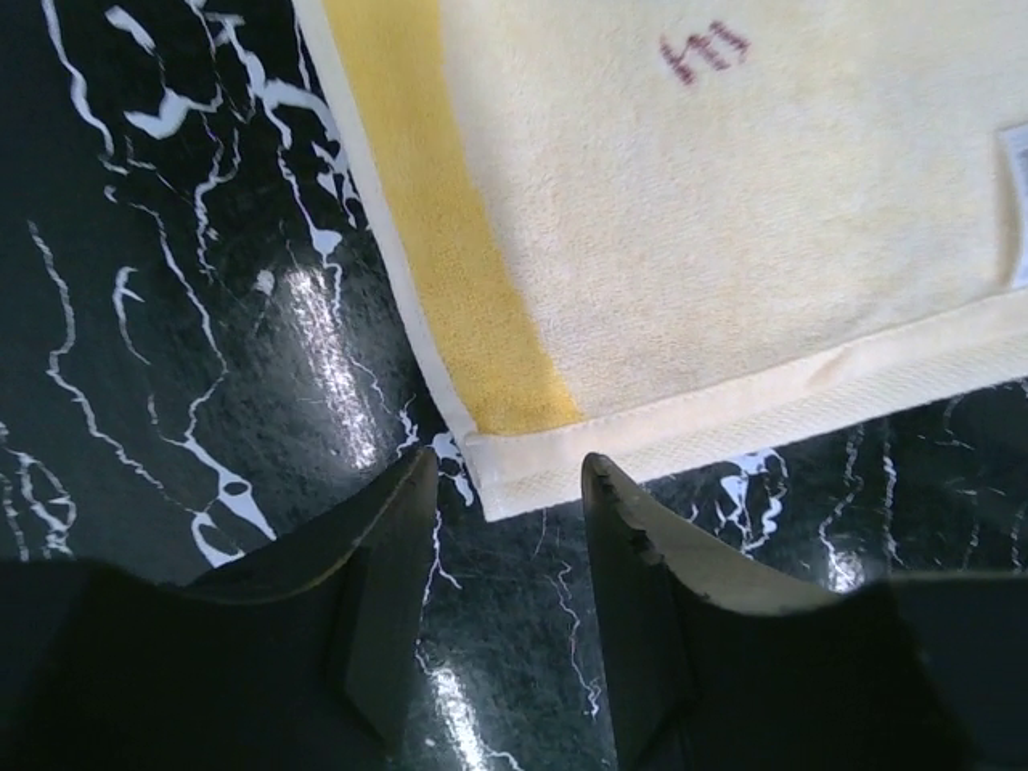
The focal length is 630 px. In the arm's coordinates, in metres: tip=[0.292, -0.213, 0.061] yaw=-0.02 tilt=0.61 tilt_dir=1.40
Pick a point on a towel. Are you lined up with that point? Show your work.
Towel: pixel (686, 233)
Spot straight below the gripper: (496, 423)
Offset right in the image: about 0.052 m
Offset up in the image: about 0.055 m
Image right, in the arm's axes = (cos(yaw), sin(yaw)) = (cos(-0.02), sin(-0.02)) = (1.000, -0.020)
Image up, in the arm's axes = (-sin(yaw), cos(yaw)) = (0.020, 1.000)
Move = offset right * image right + offset up * image up = 0.052 * (1.000, -0.020) + 0.055 * (0.020, 1.000) = (0.053, 0.054) m
Target = tip + move = (0.292, -0.213) + (0.053, 0.054) = (0.345, -0.159) m
Length of the move = sqrt(0.053^2 + 0.054^2) = 0.076 m
Lined up (within 0.02 m)? 0.076 >= 0.02, so no
